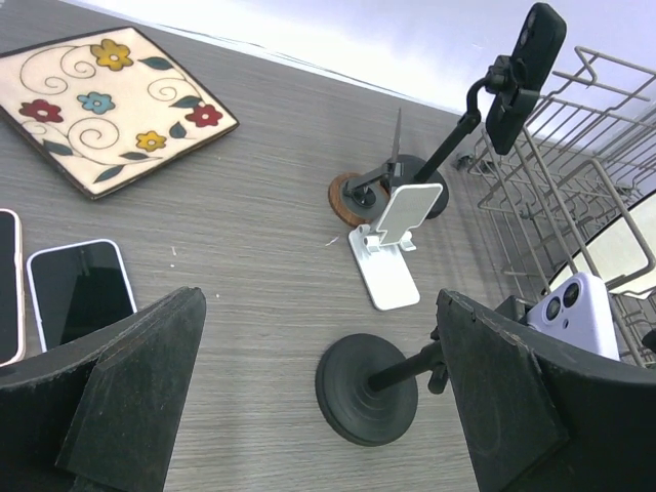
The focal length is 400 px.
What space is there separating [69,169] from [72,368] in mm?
401

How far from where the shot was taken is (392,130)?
661mm

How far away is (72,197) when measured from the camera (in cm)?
40.6

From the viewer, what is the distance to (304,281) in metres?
0.458

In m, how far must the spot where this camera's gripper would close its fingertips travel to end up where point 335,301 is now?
0.312

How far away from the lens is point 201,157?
491 millimetres

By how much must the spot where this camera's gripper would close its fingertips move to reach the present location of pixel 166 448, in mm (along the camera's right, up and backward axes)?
(-43, -39, 34)

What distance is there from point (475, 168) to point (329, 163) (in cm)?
27.2

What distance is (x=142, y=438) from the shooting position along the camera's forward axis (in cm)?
10.0

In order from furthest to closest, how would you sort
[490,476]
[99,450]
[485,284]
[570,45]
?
[570,45] > [485,284] > [490,476] > [99,450]

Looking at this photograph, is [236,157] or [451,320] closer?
[451,320]

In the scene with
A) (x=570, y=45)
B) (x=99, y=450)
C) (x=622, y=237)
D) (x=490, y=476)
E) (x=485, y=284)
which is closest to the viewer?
(x=99, y=450)

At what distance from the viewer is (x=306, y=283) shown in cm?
45.7

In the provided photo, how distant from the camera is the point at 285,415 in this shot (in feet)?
1.237

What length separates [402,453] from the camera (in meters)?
0.398

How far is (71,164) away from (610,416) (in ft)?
1.557

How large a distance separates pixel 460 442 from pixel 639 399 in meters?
0.428

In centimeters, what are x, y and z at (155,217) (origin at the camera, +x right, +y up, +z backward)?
(-18.6, 3.3, -42.9)

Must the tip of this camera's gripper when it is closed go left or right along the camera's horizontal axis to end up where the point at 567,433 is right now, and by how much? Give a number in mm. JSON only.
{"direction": "right", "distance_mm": 46}

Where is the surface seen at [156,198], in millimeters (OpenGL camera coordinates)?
(-190, 55, -442)

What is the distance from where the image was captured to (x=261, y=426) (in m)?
0.364

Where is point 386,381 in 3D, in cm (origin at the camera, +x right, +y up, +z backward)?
(5.5, -12.7, -38.1)

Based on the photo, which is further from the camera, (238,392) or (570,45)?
(570,45)

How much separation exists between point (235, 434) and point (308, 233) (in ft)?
0.777

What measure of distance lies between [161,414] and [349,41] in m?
0.688

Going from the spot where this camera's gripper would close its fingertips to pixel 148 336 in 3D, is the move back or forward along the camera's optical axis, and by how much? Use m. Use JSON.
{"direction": "back", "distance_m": 0.047}

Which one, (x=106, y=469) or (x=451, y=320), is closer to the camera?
(x=106, y=469)
